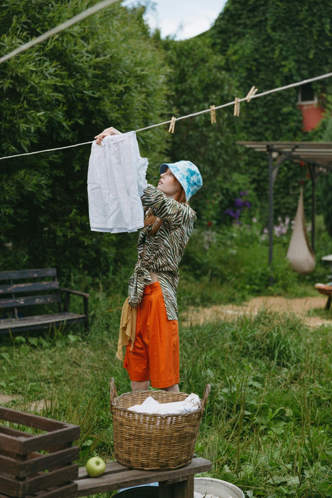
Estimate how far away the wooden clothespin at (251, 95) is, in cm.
288.5
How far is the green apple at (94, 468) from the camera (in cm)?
224.8
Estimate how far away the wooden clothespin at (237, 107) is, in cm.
288.7
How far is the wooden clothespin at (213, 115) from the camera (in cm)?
301.6
